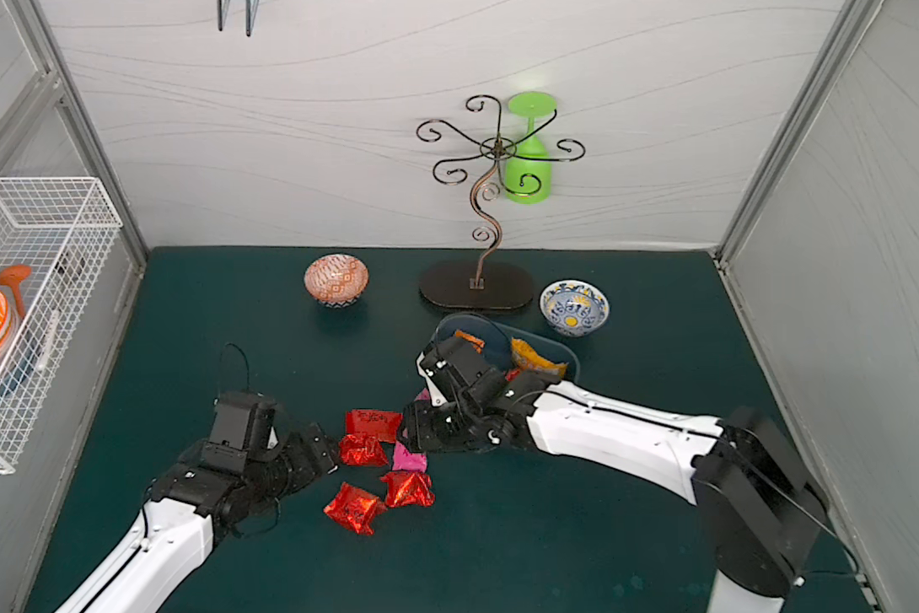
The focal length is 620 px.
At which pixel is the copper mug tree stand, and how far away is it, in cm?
(475, 285), 117.1 cm
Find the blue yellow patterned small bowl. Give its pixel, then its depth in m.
(579, 308), 1.135 m
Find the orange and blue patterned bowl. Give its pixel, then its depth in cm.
(335, 279), 117.7 cm
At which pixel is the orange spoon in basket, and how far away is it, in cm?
(16, 274), 76.0 cm
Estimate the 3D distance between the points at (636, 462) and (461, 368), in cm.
22.0
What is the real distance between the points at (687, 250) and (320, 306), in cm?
74.0
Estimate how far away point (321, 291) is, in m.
1.168
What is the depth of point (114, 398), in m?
1.037
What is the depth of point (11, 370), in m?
0.599
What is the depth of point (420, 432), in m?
0.781
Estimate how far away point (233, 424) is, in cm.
65.2
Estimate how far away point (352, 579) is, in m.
0.860
